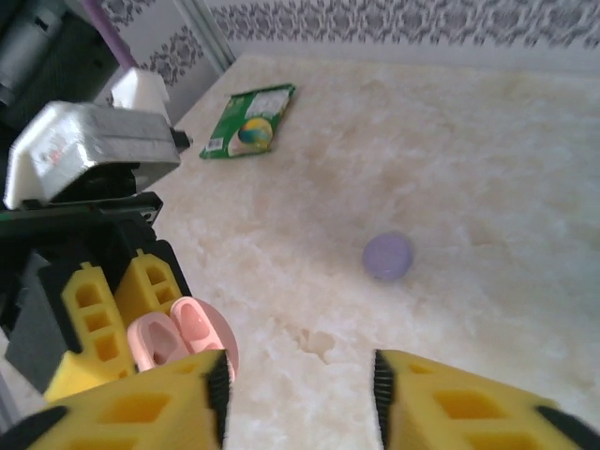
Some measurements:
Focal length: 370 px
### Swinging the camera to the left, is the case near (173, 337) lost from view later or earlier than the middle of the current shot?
later

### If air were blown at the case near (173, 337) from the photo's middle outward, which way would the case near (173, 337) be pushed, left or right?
left

